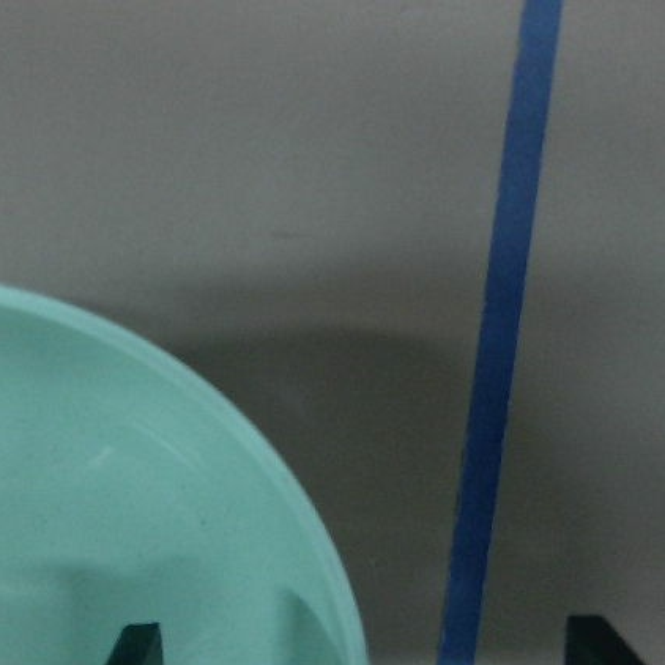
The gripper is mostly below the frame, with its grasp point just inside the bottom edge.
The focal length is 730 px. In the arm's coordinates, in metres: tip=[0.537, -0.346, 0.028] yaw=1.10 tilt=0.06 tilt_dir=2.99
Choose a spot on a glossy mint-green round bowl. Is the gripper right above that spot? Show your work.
Glossy mint-green round bowl: at (24, 484)
Where the gripper would land: (360, 643)
Offset right in the image ≈ -0.082 m
Offset up in the image ≈ 0.033 m
Image right, in the arm's axes = (cos(yaw), sin(yaw)) = (cos(1.10), sin(1.10)) = (0.454, 0.891)
Image up, in the arm's axes = (-sin(yaw), cos(yaw)) = (-0.891, 0.454)
Move = offset right × image right + offset up × image up = -0.082 × (0.454, 0.891) + 0.033 × (-0.891, 0.454) = (-0.067, -0.058) m
Target = tip + move = (0.537, -0.346) + (-0.067, -0.058) = (0.470, -0.404) m
Distance to move = √((-0.067)² + (-0.058)²) = 0.089 m
Lined up (within 0.02 m)? 0.089 ≥ 0.02, so no
